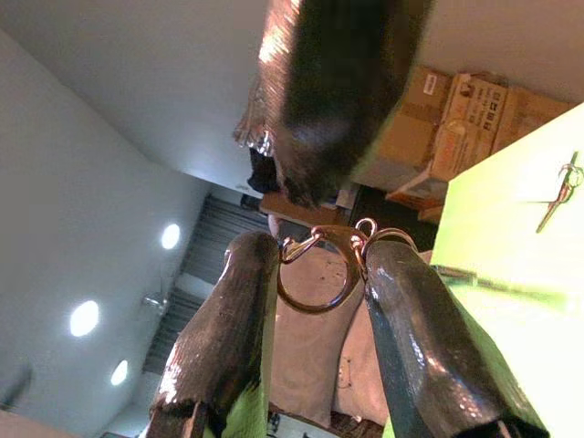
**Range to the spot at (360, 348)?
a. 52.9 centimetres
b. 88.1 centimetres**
b

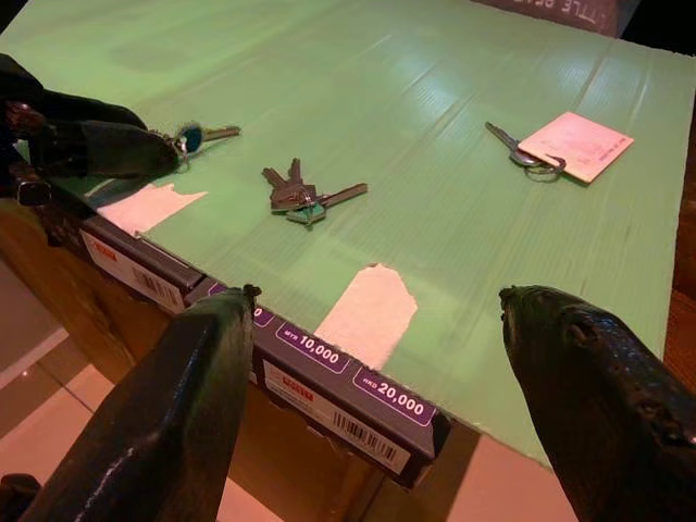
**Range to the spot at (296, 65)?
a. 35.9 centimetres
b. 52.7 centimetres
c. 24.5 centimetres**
a

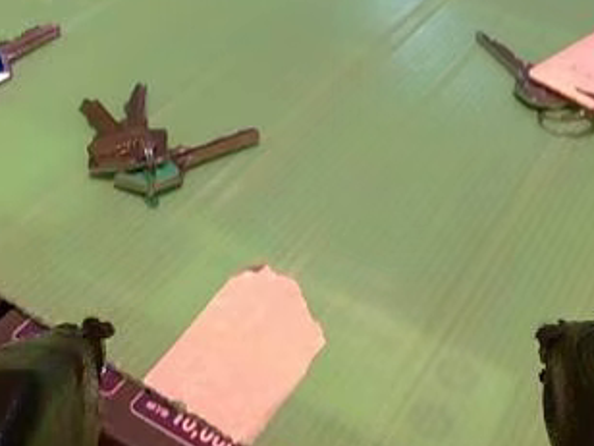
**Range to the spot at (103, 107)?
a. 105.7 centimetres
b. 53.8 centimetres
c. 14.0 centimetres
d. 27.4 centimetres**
d

